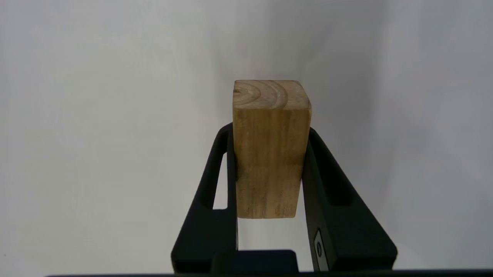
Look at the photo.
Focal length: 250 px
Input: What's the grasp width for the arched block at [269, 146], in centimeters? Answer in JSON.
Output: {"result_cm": 3.1}
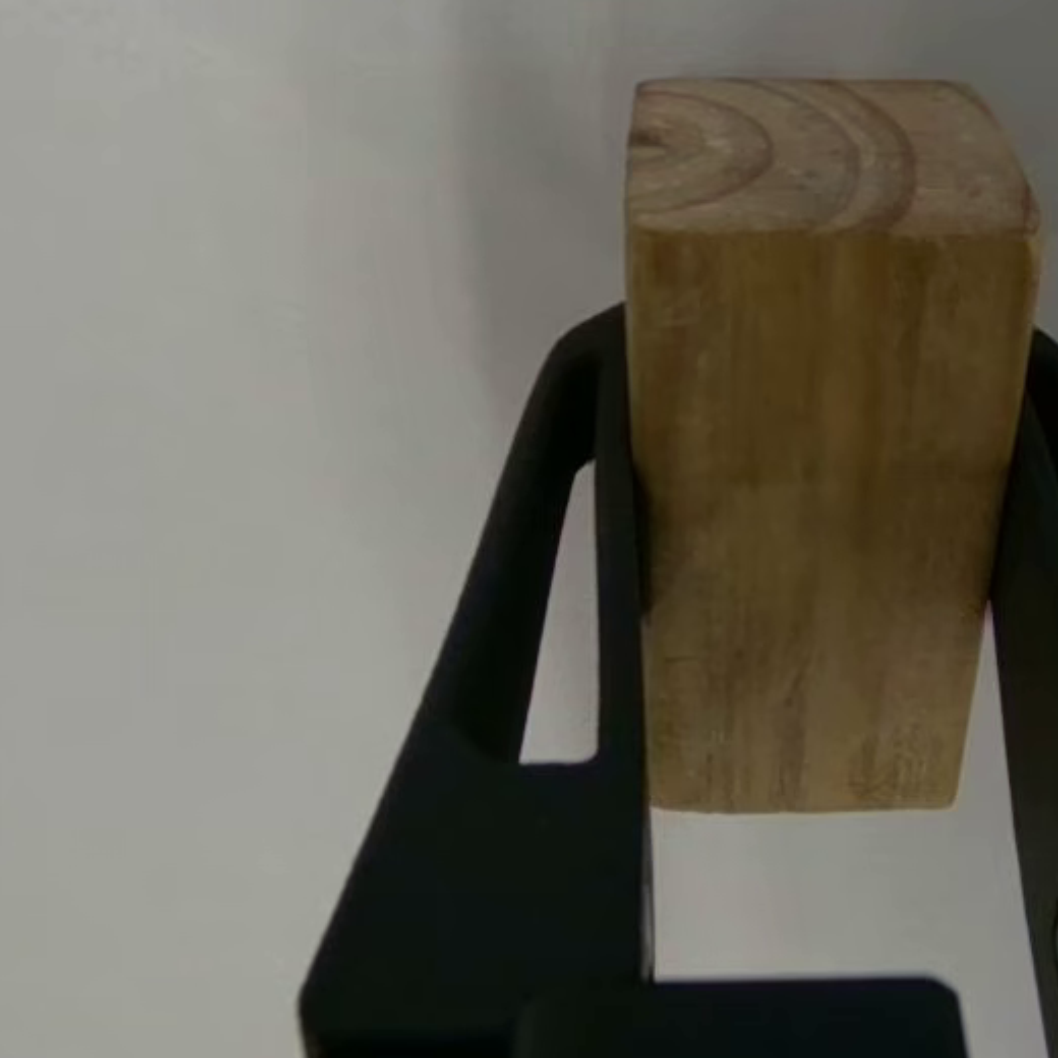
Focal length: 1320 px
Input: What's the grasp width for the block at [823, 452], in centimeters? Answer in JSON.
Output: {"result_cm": 3.0}
